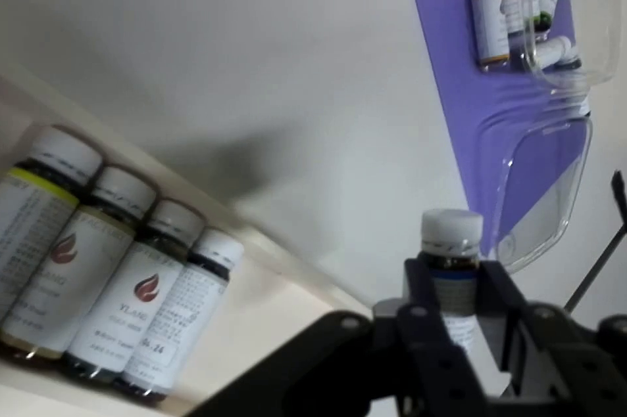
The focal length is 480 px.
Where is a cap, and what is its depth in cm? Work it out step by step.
Position in the image: (452, 225)
Endpoints: (421, 231), (481, 234)
Span in pixels = sqrt((481 - 421)**2 + (234 - 231)**2) = 60 px
Actual span ~ 2.1 cm
Depth = focal length * actual span / span in pixels = 480 * 2.1 / 60 = 16.8 cm
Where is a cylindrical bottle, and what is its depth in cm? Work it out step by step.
Position in the image: (118, 319)
Endpoints: (83, 378), (185, 207)
Span in pixels = sqrt((185 - 83)**2 + (378 - 207)**2) = 199 px
Actual span ~ 7.9 cm
Depth = focal length * actual span / span in pixels = 480 * 7.9 / 199 = 19.1 cm
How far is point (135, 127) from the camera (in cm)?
21.4
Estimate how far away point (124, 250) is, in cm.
19.7
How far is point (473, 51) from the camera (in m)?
0.39
